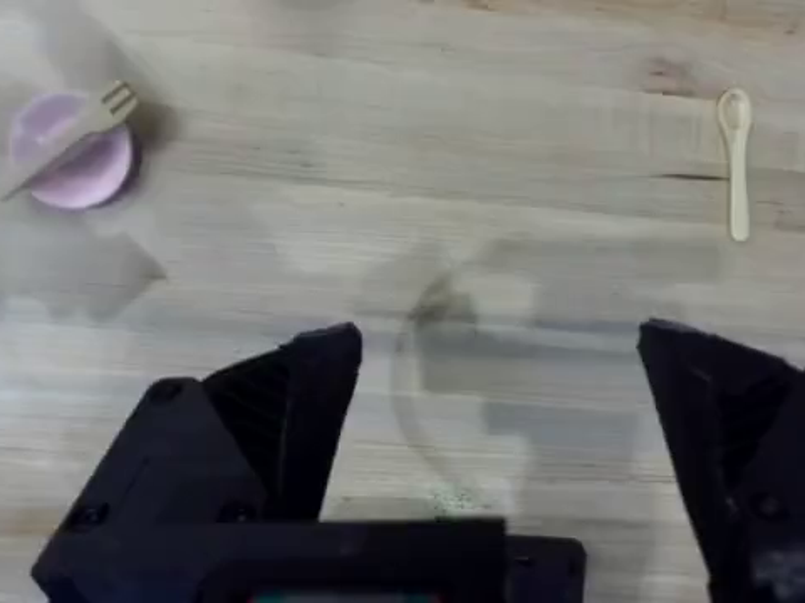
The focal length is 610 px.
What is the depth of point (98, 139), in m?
0.41
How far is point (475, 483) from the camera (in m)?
0.45
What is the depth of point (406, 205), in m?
0.44
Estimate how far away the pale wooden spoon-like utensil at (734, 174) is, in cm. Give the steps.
Real span: about 11.0 cm
Endpoints: (734, 89), (734, 238)
Span in the image = 238 - 89 = 149 px
Depth = focal length * real span / span in the image = 610 * 11.0 / 149 = 45.0 cm
